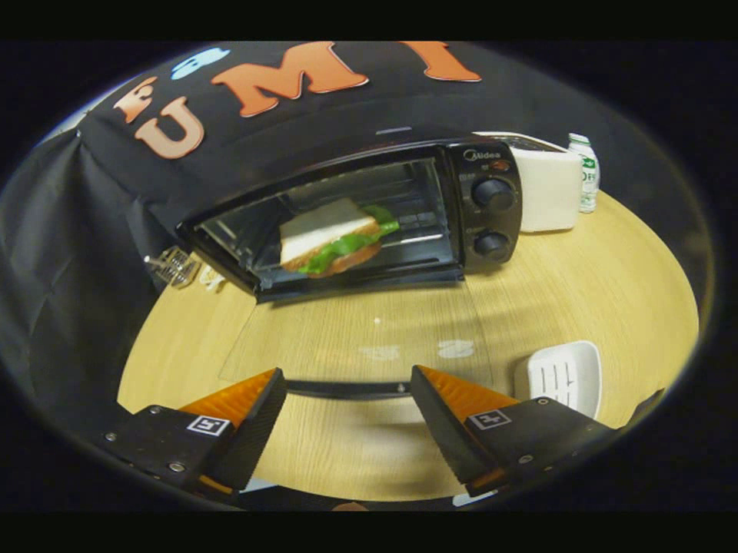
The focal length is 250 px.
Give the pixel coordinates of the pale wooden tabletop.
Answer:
(576,292)

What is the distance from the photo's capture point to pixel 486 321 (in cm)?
24.2

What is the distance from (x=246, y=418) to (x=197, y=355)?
0.350 metres

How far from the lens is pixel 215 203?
0.216 m

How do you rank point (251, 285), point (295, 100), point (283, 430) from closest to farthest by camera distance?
point (283, 430), point (251, 285), point (295, 100)

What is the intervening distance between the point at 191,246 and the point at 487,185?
323 mm

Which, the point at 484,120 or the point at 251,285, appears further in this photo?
the point at 484,120

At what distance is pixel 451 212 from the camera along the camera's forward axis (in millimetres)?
211

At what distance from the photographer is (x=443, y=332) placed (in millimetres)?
250

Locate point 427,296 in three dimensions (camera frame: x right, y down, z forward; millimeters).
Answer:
(67, 25, 283)

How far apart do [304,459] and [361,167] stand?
33.2 centimetres

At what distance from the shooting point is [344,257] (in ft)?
0.822

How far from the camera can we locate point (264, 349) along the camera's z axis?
300mm

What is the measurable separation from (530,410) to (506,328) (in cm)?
17.6

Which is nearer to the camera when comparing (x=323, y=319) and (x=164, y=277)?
(x=323, y=319)

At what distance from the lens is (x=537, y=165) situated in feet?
0.701

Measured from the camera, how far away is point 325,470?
0.603 ft

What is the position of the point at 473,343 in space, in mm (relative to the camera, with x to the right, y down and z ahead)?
(107, 76, 232)
